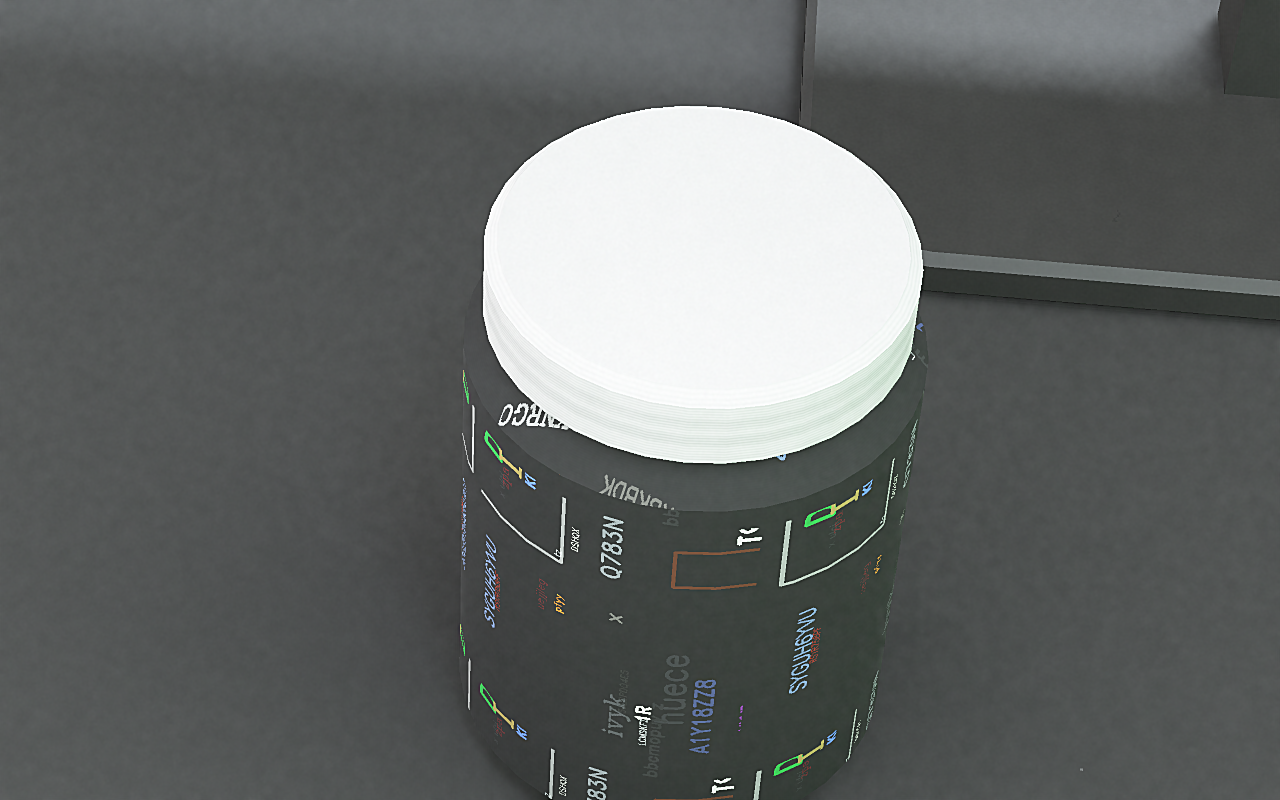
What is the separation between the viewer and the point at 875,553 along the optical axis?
0.491 metres

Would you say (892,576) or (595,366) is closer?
(595,366)

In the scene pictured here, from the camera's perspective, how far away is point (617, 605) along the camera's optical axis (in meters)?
0.480

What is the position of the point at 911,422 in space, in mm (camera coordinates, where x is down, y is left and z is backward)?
(3, -40, -479)

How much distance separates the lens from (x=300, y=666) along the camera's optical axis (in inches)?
21.40

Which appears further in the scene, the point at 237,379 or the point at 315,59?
the point at 315,59

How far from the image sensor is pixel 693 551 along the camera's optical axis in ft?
1.538

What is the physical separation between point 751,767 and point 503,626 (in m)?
0.045

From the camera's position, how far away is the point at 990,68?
0.645 meters

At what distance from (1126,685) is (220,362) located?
0.563ft

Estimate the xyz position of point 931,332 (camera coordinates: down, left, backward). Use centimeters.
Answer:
(-1.2, -5.4, -60.6)

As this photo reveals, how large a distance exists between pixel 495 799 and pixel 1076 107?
197 mm

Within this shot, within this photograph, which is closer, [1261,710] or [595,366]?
[595,366]

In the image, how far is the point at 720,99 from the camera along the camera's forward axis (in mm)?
650

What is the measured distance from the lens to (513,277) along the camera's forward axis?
1.527 feet

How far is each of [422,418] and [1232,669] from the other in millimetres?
148

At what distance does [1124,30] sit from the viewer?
655 mm

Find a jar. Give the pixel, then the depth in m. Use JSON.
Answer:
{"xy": [686, 457], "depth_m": 0.459}
